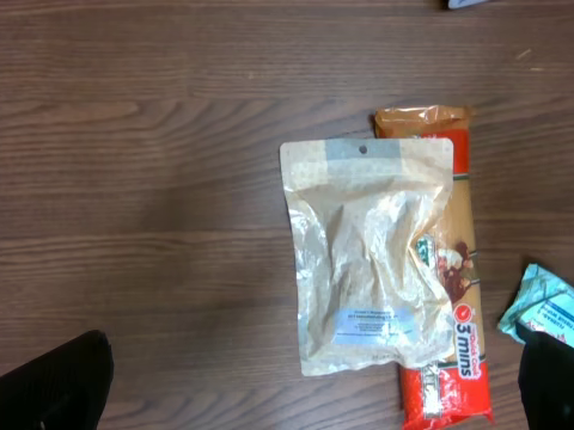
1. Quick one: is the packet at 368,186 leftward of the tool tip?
no
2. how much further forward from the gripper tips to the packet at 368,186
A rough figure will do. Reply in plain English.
The approach-axis offset between the TCP and the packet at 368,186 is 0.26 meters.
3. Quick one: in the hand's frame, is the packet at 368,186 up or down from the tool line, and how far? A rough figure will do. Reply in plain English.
For the arm to point straight at the packet at 368,186, its up/down shift in the tool frame is 0.06 meters down.
